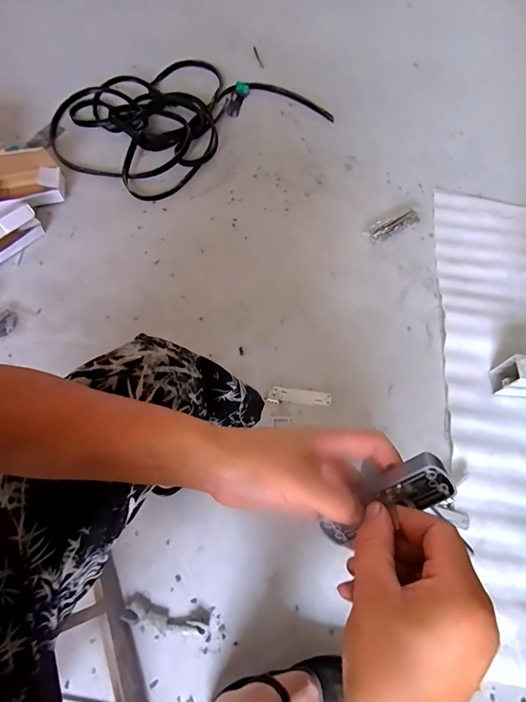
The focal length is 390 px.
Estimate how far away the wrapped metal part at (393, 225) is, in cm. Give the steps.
Edge pixels: (368, 236), (417, 213)
True span ≈ 14.8 cm
Span in pixels = √((417 − 368)² + (236 − 213)²) = 54 px
Distance from the camera = focal length × true span ÷ span in pixels = 390 × 14.8 ÷ 54 = 106.9 cm
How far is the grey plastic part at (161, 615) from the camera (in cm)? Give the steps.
Edge pixels: (125, 607), (209, 626)
True span ≈ 14.9 cm
Span in pixels = √((209 − 125)² + (626 − 607)²) = 86 px
Distance from the camera = focal length × true span ÷ span in pixels = 390 × 14.9 ÷ 86 = 67.6 cm
